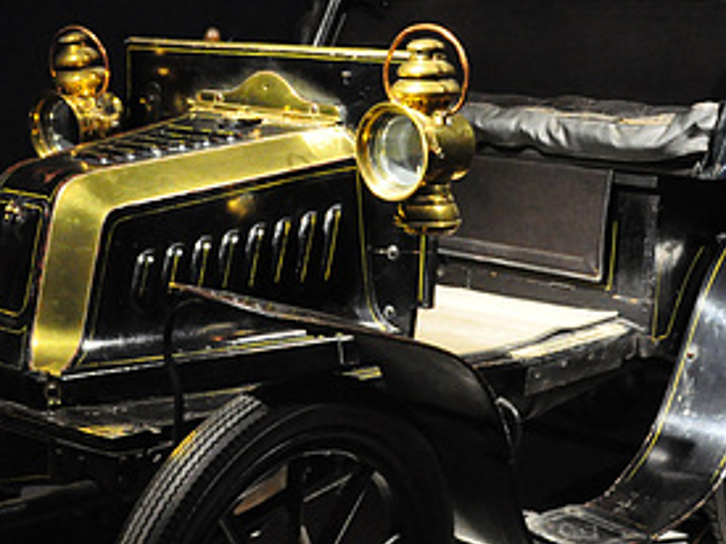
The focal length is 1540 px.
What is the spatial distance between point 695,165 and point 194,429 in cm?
153

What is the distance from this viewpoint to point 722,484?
333 centimetres

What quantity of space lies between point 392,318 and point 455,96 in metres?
0.47

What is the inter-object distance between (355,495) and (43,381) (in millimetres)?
544

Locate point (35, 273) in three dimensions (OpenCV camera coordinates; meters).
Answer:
(-0.54, 0.00, 2.55)

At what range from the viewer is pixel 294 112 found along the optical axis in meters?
2.99

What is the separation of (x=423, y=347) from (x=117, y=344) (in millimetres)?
520

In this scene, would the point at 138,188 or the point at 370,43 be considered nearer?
the point at 138,188

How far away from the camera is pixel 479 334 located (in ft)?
10.8

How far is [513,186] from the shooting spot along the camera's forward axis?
12.1 feet

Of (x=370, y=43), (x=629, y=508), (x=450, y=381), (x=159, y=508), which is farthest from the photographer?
(x=370, y=43)

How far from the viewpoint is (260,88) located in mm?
3051

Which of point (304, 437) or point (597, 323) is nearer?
point (304, 437)

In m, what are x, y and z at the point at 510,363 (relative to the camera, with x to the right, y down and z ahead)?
(0.29, 0.18, 3.07)

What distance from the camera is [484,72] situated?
4.44 m

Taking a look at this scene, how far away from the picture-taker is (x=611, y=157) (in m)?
3.56

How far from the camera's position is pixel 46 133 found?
3175 millimetres

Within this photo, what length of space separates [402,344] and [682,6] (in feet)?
6.79

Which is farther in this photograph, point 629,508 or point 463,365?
point 629,508

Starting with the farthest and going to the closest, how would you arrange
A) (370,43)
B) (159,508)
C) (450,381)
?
(370,43)
(450,381)
(159,508)

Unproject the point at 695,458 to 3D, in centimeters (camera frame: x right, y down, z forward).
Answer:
(71, 40, 330)

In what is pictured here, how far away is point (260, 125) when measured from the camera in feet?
9.70

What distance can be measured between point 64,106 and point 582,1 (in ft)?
5.74
